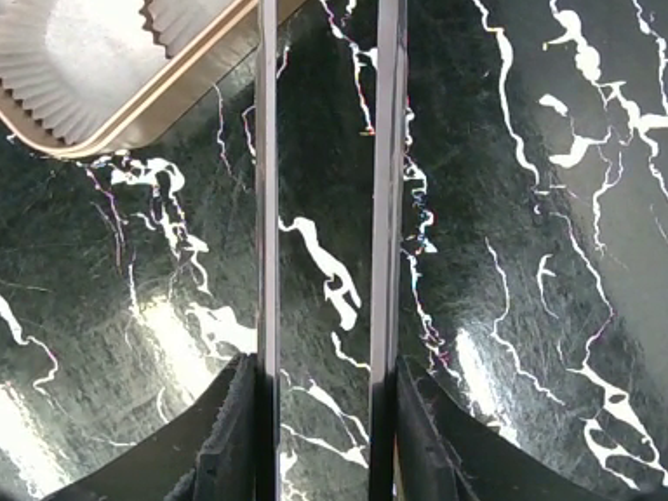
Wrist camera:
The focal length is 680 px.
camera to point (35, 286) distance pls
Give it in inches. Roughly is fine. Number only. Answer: 12
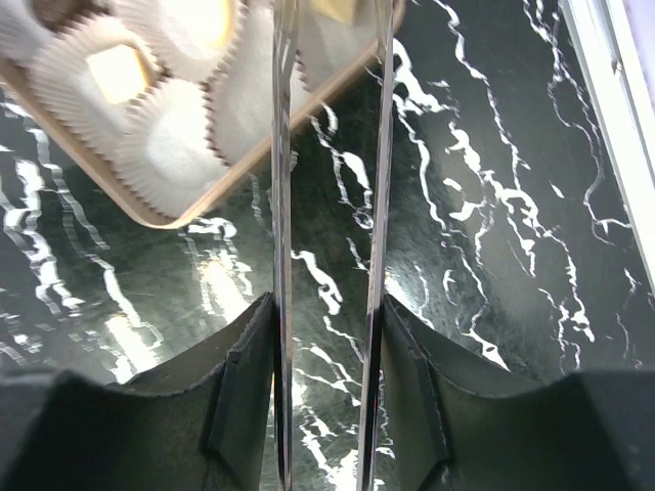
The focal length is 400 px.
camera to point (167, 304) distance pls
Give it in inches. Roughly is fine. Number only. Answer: 12
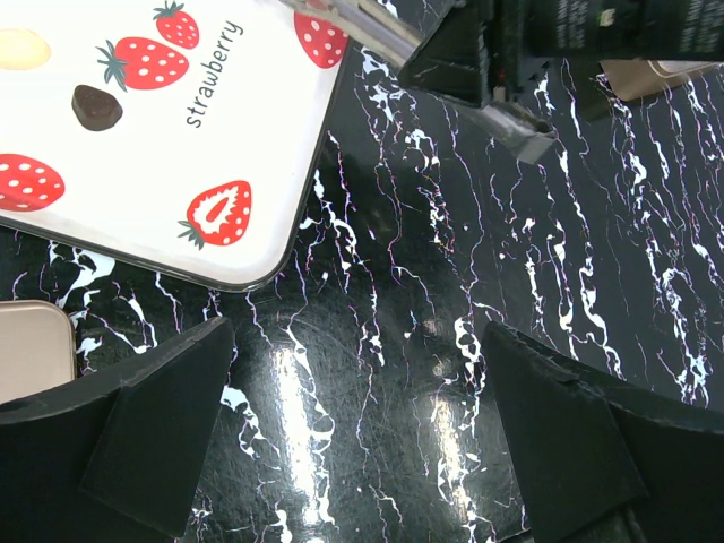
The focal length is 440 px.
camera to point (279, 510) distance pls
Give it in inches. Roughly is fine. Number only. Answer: 13
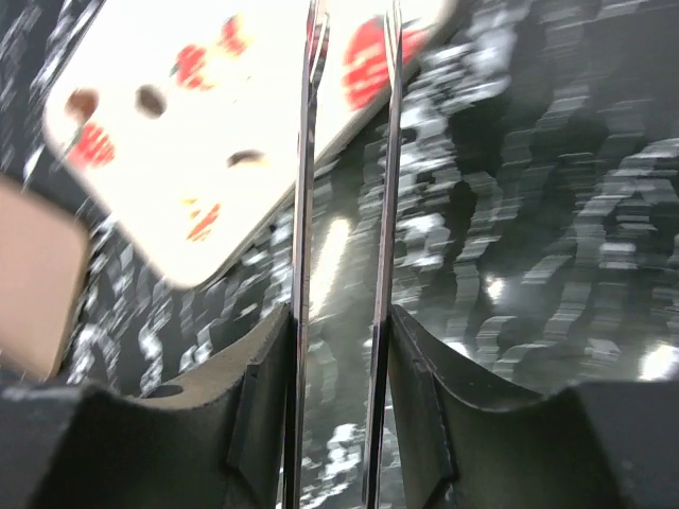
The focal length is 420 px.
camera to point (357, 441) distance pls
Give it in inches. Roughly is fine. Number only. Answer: 14
